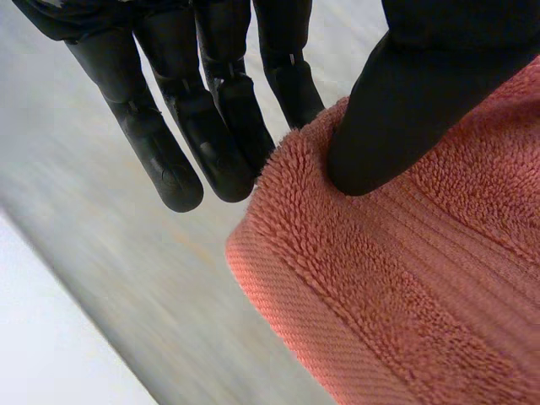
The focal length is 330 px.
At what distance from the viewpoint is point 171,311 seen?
0.56 metres

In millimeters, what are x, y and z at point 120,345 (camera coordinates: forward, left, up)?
(570, 261, -243)

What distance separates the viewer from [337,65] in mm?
599

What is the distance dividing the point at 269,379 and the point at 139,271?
28.8cm

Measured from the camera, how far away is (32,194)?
2.146 ft

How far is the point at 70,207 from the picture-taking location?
635 millimetres

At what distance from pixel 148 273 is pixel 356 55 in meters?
0.54

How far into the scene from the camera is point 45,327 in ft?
1.78

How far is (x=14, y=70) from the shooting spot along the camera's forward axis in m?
0.72

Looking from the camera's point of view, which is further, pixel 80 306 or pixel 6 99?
pixel 6 99

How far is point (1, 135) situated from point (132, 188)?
33.6 cm

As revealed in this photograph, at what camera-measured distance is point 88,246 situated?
614mm

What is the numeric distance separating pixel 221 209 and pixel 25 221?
40.0 centimetres

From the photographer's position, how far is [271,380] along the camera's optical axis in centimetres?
51.6

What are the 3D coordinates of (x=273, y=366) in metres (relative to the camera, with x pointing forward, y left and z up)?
(0.519, -0.005, -0.254)

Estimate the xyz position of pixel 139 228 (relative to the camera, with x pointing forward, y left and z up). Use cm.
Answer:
(60.3, 24.0, -4.2)

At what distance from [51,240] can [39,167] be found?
6.15 inches

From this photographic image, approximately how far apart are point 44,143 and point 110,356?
44.2 centimetres

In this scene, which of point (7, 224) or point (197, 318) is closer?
point (197, 318)

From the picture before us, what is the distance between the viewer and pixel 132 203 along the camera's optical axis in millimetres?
615

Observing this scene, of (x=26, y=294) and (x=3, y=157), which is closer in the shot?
(x=26, y=294)
